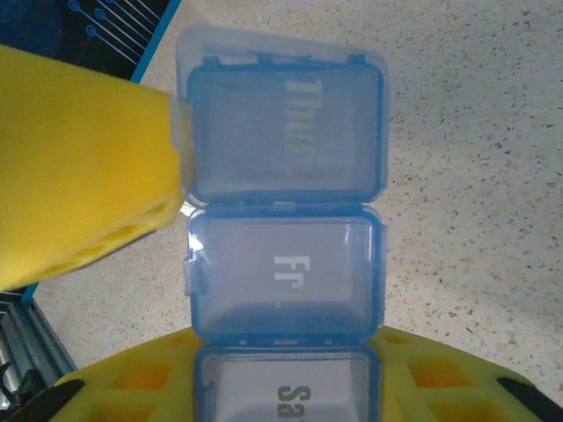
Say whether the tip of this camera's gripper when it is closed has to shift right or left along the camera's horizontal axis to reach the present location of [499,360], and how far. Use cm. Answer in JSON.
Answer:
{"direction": "right", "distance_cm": 11.5}

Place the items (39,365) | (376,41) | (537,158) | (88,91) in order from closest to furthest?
(88,91)
(537,158)
(376,41)
(39,365)

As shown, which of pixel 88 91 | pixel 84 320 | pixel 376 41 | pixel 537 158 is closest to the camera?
pixel 88 91

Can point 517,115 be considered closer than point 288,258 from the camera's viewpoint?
No

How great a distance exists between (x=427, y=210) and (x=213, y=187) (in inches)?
7.96

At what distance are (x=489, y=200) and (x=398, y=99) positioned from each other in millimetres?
114

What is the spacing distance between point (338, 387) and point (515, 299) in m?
0.167

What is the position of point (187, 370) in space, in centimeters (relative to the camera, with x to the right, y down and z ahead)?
(-1.8, 3.0, 6.7)

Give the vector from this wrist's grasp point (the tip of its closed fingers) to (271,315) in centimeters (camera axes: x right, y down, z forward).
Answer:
(-0.4, -1.4, -2.3)

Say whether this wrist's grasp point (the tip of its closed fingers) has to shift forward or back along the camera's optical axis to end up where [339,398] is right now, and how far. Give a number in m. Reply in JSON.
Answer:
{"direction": "back", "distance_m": 0.022}

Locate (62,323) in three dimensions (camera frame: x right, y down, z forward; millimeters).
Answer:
(-319, 157, 492)

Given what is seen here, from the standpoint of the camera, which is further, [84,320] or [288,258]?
[84,320]

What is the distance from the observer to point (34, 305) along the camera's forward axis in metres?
0.574

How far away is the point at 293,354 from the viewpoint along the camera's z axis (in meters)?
0.070

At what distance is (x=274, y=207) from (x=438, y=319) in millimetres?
182

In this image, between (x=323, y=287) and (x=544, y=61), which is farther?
(x=544, y=61)

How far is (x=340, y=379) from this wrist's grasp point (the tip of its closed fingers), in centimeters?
2.5

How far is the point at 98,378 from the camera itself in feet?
0.208

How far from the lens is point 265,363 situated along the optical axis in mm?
70

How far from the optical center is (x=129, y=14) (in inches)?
26.64

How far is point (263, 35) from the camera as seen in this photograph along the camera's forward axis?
0.440 meters

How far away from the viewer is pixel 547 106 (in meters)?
0.214

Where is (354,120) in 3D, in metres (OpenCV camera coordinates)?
(0.014, -0.019, 0.068)

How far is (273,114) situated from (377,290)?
0.136ft

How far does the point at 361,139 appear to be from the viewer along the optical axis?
68mm

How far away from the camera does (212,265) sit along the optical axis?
2.74 inches

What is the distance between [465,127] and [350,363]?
0.224m
